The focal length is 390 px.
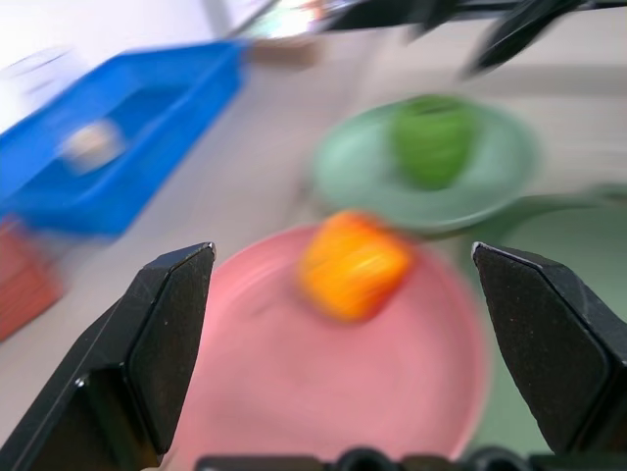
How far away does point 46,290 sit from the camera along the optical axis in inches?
12.84

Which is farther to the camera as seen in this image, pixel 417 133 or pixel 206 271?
pixel 417 133

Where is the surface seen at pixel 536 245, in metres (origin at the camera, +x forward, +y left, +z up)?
(0.270, -0.157, -0.006)

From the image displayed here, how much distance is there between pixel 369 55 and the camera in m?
0.595

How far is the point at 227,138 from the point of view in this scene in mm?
492

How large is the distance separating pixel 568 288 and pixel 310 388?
0.187m

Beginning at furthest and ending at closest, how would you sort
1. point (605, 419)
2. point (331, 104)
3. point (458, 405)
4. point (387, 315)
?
point (331, 104) > point (387, 315) > point (458, 405) > point (605, 419)

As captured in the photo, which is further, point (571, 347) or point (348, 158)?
point (348, 158)

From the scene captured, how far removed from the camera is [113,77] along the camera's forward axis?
1.948 ft

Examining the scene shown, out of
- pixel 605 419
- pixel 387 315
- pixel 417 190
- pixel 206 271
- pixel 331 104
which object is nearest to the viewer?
pixel 605 419

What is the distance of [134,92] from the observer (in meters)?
0.629

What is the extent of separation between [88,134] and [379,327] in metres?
0.426

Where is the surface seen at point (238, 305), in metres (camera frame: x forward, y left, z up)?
(0.283, 0.055, -0.050)

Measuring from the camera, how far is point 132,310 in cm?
6.7

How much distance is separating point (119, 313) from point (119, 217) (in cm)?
34.9

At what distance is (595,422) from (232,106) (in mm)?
562

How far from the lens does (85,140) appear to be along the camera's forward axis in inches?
18.43

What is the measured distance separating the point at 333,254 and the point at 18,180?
0.444 m

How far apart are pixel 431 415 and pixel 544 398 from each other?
141 millimetres

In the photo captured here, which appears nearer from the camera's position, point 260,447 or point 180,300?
point 180,300

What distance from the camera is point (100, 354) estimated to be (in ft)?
0.197

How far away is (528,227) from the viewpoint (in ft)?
0.932

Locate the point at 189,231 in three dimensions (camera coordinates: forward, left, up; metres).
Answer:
(0.376, 0.120, 0.006)
